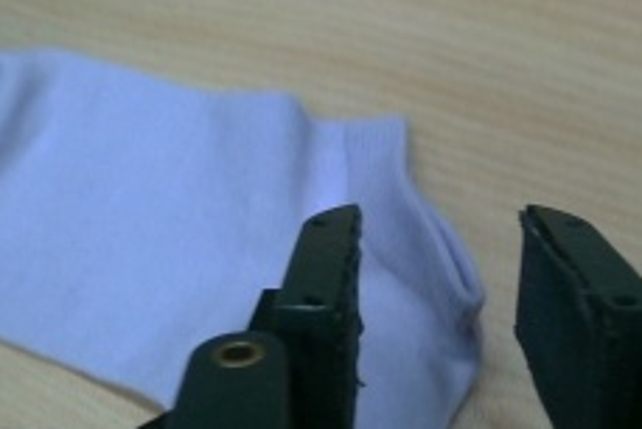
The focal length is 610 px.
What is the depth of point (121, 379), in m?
0.136
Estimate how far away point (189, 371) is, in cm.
6.4
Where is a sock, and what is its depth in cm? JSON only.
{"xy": [68, 200], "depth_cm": 15.9}
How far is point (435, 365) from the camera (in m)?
0.134
